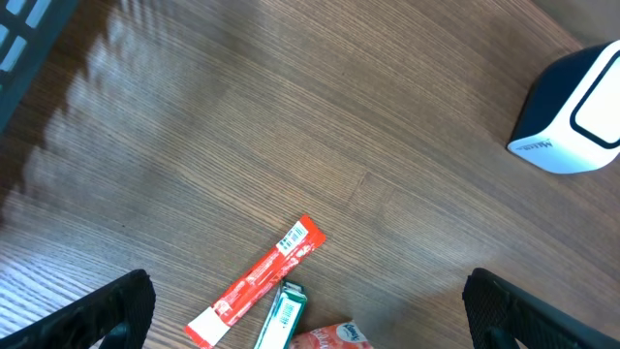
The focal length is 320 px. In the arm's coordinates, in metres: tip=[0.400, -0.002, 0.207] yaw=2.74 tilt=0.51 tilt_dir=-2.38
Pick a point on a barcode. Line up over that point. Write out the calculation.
Barcode: pixel (297, 232)
Where the gripper would land: (261, 212)
Offset right in the picture ≈ 0.036 m
Offset up in the picture ≈ -0.020 m
Picture right, in the arm's axes = (cos(yaw), sin(yaw)) = (cos(2.74), sin(2.74)) = (-0.920, 0.391)
Picture up, in the arm's axes = (-sin(yaw), cos(yaw)) = (-0.391, -0.920)
Move = offset right · picture right + offset up · picture up = 0.036 · (-0.920, 0.391) + (-0.020) · (-0.391, -0.920) = (-0.025, 0.032) m
Goal = tip + move = (0.400, -0.002) + (-0.025, 0.032) = (0.375, 0.030) m
Length of the move = √((-0.025)² + 0.032²) = 0.041 m
Lined up before moving (within 0.02 m)? 0.041 ≥ 0.02, so no
